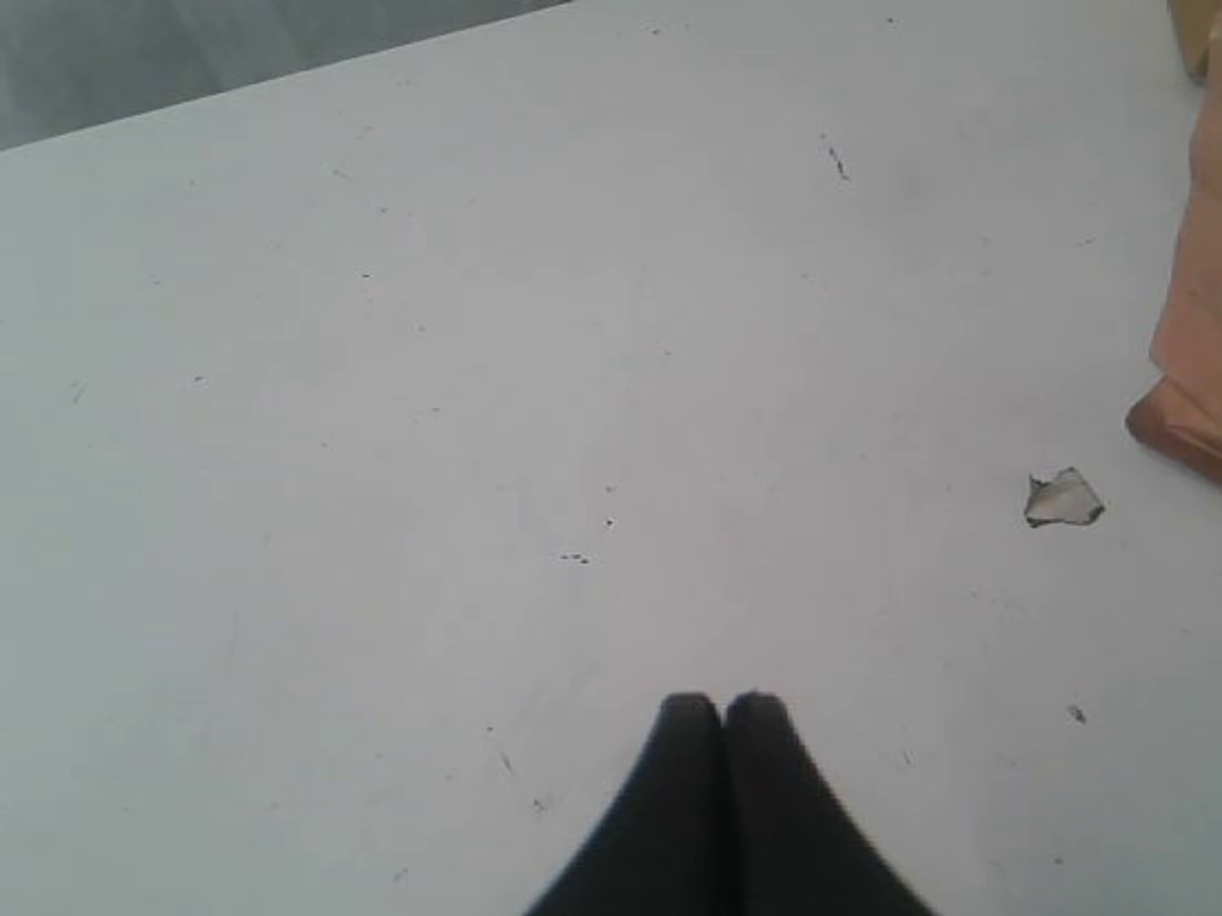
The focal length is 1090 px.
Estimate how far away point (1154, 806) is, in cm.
24.5
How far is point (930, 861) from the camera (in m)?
0.246
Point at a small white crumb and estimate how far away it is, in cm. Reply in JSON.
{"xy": [1063, 500], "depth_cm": 31.4}
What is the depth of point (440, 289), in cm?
46.2
